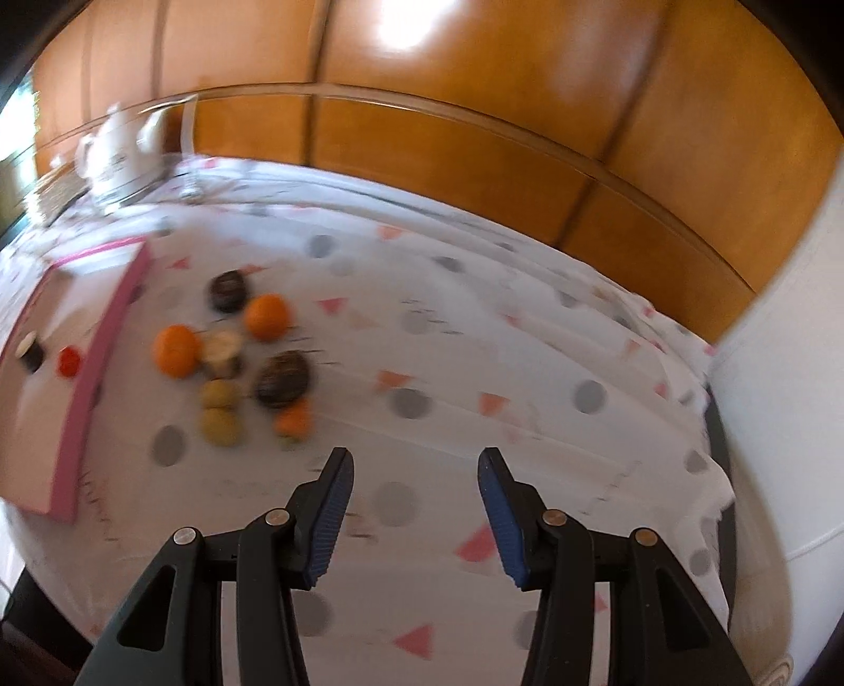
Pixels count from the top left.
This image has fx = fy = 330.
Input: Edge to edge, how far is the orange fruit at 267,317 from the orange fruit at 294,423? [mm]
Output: 61
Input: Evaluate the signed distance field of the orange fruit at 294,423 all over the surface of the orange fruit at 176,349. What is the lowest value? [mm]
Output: 77
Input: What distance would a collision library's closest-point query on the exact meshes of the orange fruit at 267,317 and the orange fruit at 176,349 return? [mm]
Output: 40
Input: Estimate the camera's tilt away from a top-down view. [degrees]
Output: 43
